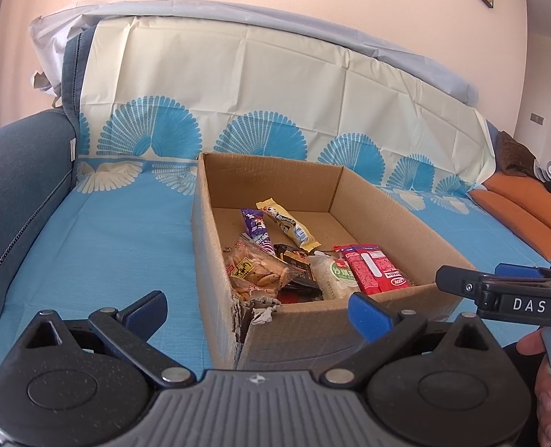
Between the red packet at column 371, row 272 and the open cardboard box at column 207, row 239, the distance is 8.5 in.
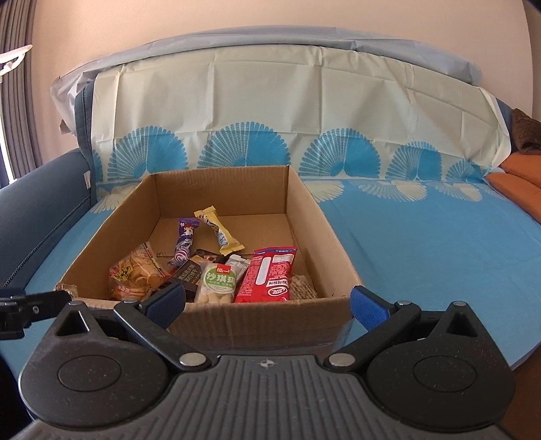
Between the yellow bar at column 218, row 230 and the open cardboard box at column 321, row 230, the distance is 7.4 in.
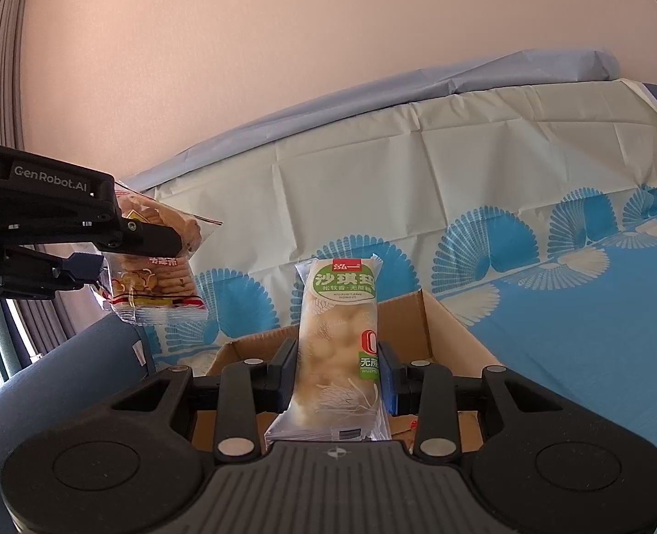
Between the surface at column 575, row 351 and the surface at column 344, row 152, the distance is 22.5 in.
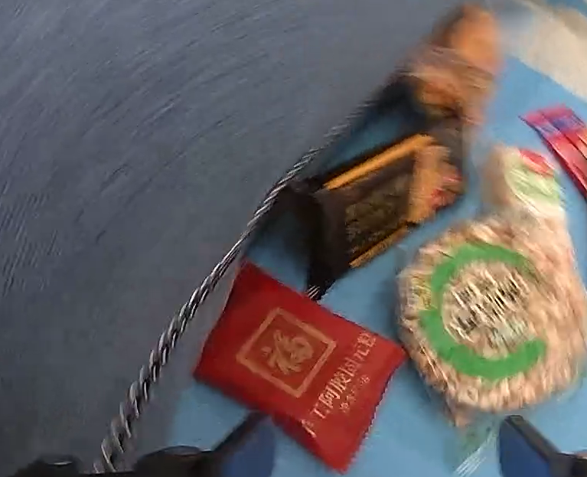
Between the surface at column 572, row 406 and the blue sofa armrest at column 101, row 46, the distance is 10.5 in.
